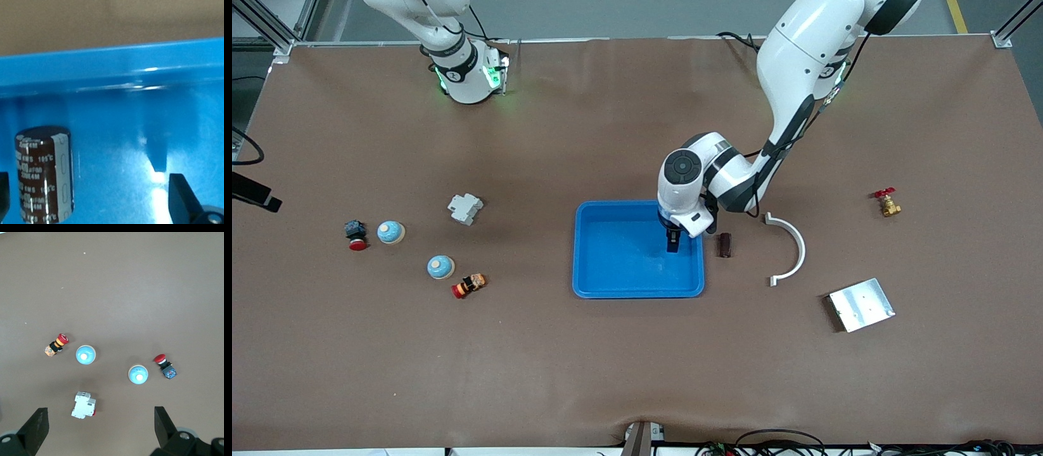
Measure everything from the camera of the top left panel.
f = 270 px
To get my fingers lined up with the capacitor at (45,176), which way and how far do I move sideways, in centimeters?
Left 2.0 centimeters.
